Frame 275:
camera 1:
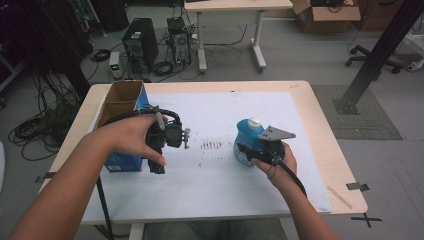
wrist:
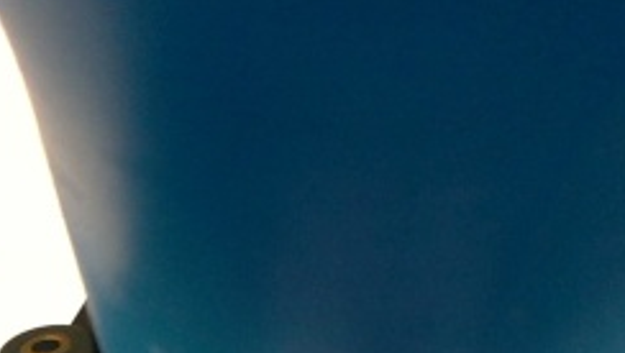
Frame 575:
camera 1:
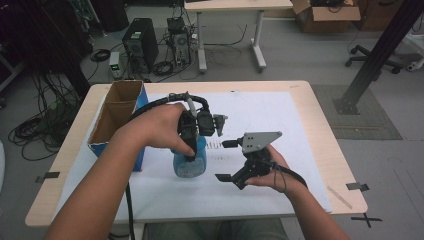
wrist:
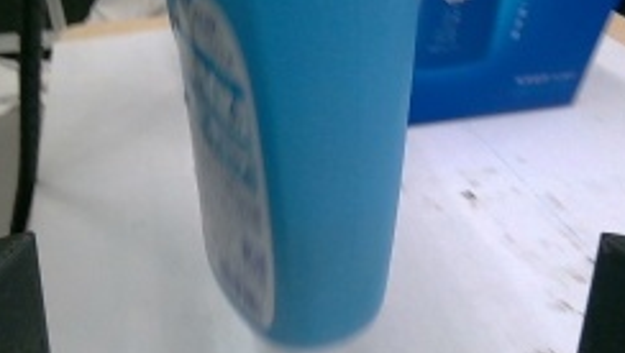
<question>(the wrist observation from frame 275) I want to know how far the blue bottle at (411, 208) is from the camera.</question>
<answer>About 4 centimetres from the camera.</answer>
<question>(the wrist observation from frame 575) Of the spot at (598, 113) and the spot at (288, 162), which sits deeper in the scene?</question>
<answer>The spot at (598, 113) is the more distant one.</answer>
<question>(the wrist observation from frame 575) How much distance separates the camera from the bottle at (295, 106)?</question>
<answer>Maybe 13 centimetres.</answer>
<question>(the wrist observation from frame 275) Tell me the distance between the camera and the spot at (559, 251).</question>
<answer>I'd estimate 5 centimetres.</answer>
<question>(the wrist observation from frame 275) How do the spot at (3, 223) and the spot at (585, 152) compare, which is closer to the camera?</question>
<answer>The spot at (585, 152), by the look of it.</answer>
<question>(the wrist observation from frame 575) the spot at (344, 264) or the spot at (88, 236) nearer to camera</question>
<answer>The closer one is the spot at (344, 264).</answer>
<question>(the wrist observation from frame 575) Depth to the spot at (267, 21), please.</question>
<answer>Somewhere near 12 centimetres.</answer>
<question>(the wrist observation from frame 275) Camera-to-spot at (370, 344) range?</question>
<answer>Roughly 5 centimetres from the viewpoint.</answer>
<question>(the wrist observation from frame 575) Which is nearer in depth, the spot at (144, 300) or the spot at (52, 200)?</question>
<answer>That would be the spot at (144, 300).</answer>
